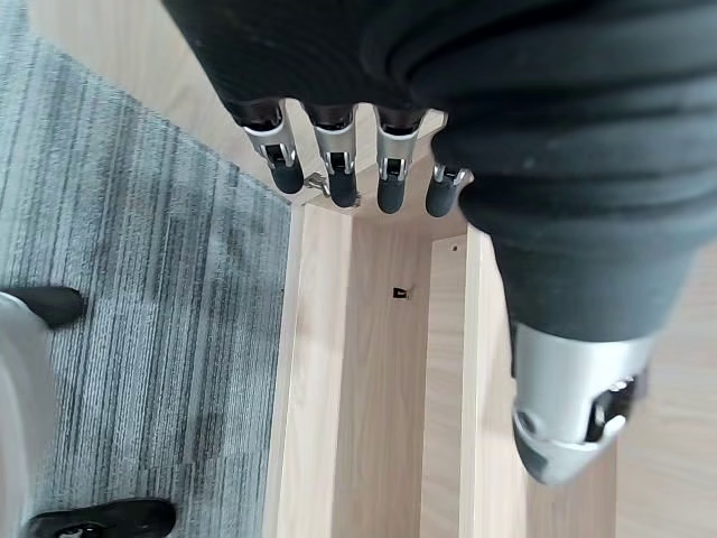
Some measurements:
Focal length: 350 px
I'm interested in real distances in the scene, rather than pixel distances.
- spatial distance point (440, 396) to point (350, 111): 69.2 cm
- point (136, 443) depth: 53.4 cm
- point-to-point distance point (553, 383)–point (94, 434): 64.2 cm
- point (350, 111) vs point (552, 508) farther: point (552, 508)
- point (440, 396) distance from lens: 73.6 cm
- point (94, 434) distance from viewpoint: 50.5 cm
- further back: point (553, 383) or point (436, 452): point (436, 452)
